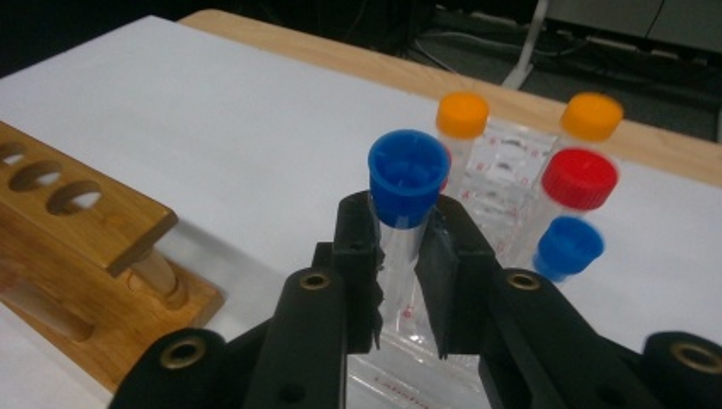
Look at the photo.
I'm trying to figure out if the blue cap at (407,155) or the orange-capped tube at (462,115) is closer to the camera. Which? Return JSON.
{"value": "blue cap"}
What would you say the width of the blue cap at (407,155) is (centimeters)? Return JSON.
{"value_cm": 1.5}
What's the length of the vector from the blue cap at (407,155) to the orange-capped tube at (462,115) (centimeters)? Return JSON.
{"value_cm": 8.4}
